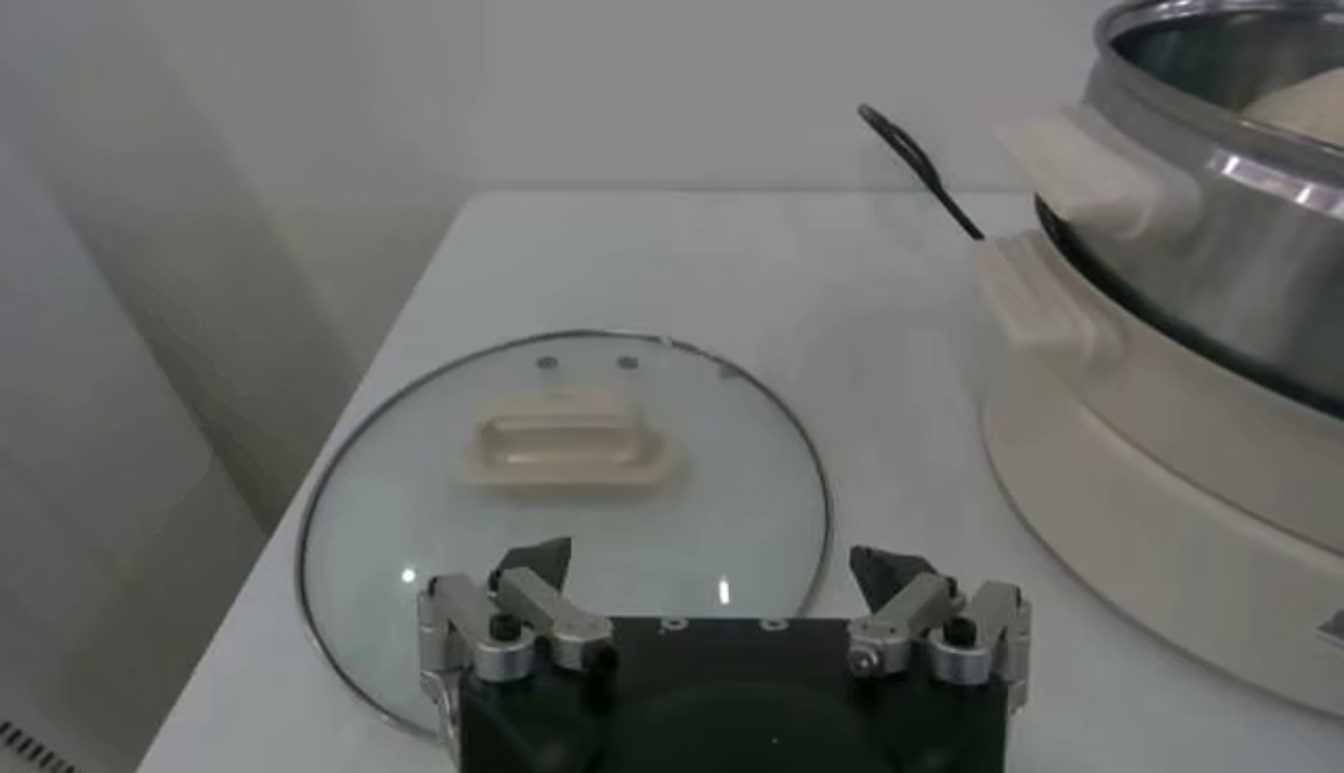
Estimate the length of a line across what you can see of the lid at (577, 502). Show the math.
Physical size ≈ 27.7 cm
Edge pixels: (301, 593), (800, 429)
Size in the image = √((800 - 301)² + (593 - 429)²) = 525 px
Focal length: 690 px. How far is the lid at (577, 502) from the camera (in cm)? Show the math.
Depth = focal length × physical size / size in the image = 690 × 27.7 / 525 = 36.4 cm
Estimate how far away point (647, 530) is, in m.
0.358
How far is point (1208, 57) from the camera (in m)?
0.338
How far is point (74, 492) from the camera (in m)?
0.538
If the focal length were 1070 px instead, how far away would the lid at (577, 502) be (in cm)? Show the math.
Depth = focal length × physical size / size in the image = 1070 × 27.7 / 525 = 56.5 cm
